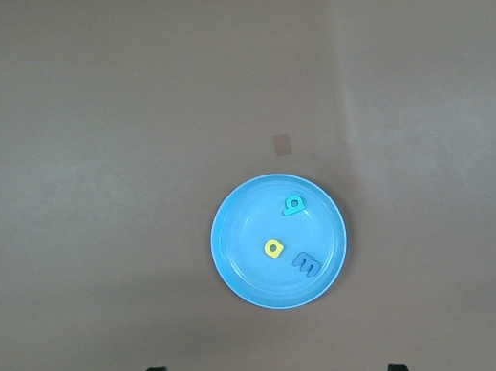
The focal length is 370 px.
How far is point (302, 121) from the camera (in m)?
0.545
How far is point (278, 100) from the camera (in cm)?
54.3
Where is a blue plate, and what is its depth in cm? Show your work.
Pixel: (277, 234)
Opposite edges: (211, 241), (346, 241)
Size in the image = 346 - 211 = 135 px
Actual size ~ 19.6 cm
Depth = focal length * actual size / size in the image = 370 * 19.6 / 135 = 53.7 cm
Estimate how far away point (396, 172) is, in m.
0.549
